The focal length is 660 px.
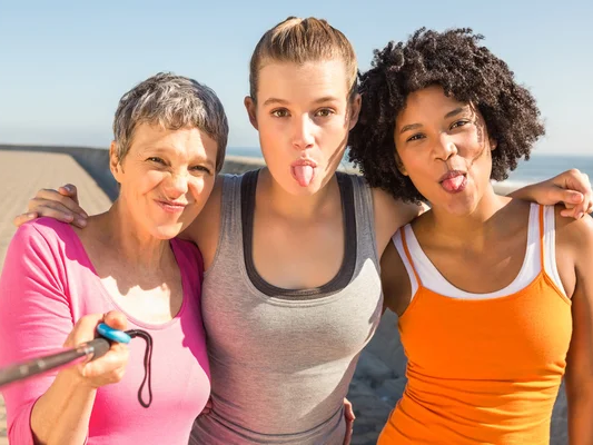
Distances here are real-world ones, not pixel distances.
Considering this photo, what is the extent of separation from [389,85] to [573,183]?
2.52ft

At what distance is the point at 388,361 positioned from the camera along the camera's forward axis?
5168mm

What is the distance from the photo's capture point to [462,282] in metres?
2.45

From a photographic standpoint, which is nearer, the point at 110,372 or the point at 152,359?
the point at 110,372

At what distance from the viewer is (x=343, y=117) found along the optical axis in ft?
8.00

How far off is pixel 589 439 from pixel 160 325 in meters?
1.60

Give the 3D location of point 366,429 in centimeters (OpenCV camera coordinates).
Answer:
(47, 140, 443)

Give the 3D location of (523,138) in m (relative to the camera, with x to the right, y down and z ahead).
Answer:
(0.92, -0.34, 2.68)

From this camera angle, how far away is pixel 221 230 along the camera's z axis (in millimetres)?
2490

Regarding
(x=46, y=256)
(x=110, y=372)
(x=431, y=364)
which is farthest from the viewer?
(x=431, y=364)

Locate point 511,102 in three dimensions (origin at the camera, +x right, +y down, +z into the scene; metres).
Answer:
(0.83, -0.46, 2.56)

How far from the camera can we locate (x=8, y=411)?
1.94m

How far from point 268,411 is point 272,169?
0.89 meters

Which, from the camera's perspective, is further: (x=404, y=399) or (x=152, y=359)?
(x=404, y=399)

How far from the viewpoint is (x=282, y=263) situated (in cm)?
247

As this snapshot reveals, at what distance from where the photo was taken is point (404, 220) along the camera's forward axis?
2.72 m

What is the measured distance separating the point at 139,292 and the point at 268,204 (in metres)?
0.62

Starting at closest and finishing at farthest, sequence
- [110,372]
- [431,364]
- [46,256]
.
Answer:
[110,372], [46,256], [431,364]

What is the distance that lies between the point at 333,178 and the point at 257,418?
0.99 meters

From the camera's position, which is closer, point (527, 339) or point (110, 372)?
point (110, 372)

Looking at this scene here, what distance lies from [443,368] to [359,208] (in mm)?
690

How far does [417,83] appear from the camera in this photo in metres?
2.40

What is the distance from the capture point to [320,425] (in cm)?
254
